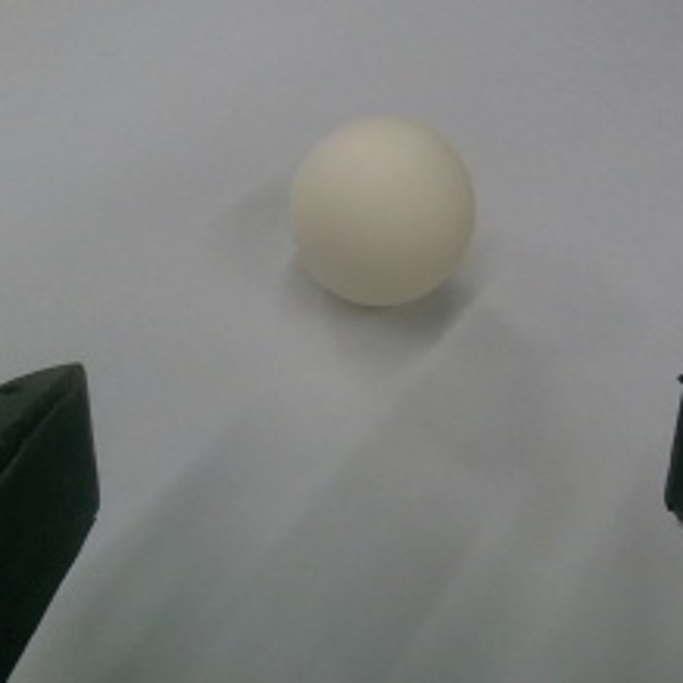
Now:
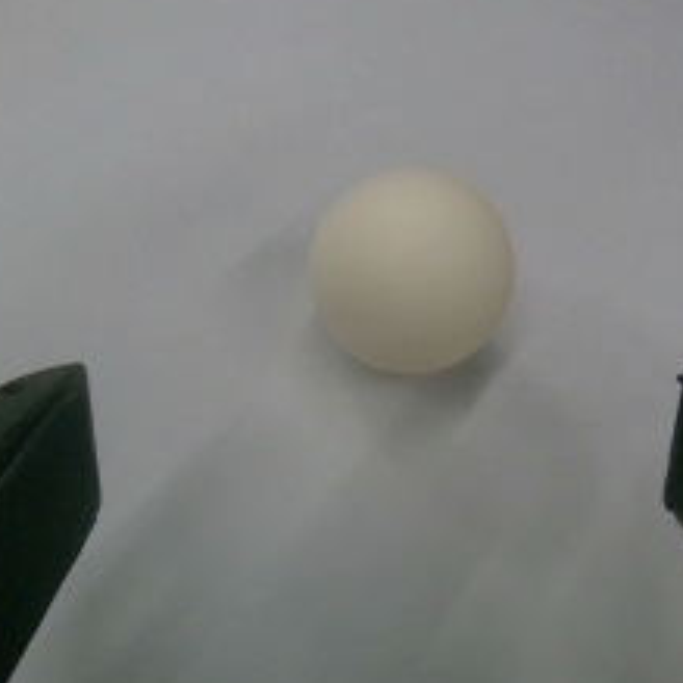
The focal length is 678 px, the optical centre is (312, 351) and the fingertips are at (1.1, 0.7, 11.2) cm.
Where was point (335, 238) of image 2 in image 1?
[312, 181]
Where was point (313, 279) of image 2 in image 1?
[294, 224]
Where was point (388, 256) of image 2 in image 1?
[361, 194]
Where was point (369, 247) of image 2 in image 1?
[344, 187]
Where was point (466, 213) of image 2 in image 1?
[432, 155]
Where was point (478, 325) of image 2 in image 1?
[445, 258]
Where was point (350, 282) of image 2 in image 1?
[327, 220]
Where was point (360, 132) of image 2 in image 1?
[339, 97]
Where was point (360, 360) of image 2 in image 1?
[339, 296]
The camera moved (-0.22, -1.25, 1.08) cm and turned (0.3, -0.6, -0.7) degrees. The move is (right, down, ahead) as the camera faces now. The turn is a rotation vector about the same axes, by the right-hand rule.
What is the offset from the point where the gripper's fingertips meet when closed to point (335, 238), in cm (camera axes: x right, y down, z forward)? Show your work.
Match in image 1: (312, 181)
Lens distortion: small
With the camera's turn undone = (312, 181) rotated by (-0.3, 0.6, 0.7) degrees = (321, 185)
Parallax in y = 185 − 238 = -53 px
Pixels from centre = 185 − 351 = -166 px
Depth = (focal length × move down − pixels from centre × move ahead) / parallax = (678 × (-1.25) − (-166) × 1.08) / (-53) = (-847.5 − (-179.28)) / (-53) = -668.22 / (-53) = 12.6 cm
Right of the camera = (x − centre x) × depth / focal length = (335 − 312) × 12.6 / 678 = 0.4 cm
Down from the camera = (y − centre y) × depth / focal length = (238 − 351) × 12.6 / 678 = -2.1 cm
From the fingertips = (right, down, depth) − fingertips = (0.4, -2.1, 12.6) − (1.1, 0.7, 11.2) = (-0.7, -2.8, 1.4) cm
Would closing now pinch that exact spot? no
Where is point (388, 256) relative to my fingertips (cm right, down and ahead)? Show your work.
Match in image 1: (361, 194)
Lens distortion: small
With the camera's turn undone = (361, 194) rotated by (-0.3, 0.6, 0.7) degrees = (370, 198)
Parallax in y = 198 − 256 = -58 px
Pixels from centre = 198 − 351 = -153 px
Depth = (focal length × move down − pixels from centre × move ahead) / parallax = (678 × (-1.25) − (-153) × 1.08) / (-58) = (-847.5 − (-165.24)) / (-58) = -682.26 / (-58) = 11.8 cm
Right of the camera = (x − centre x) × depth / focal length = (388 − 312) × 11.8 / 678 = 1.3 cm
Down from the camera = (y − centre y) × depth / focal length = (256 − 351) × 11.8 / 678 = -1.7 cm
From the fingertips = (right, down, depth) − fingertips = (1.3, -1.7, 11.8) − (1.1, 0.7, 11.2) = (0.2, -2.4, 0.6) cm
Would closing now pinch that exact spot? no
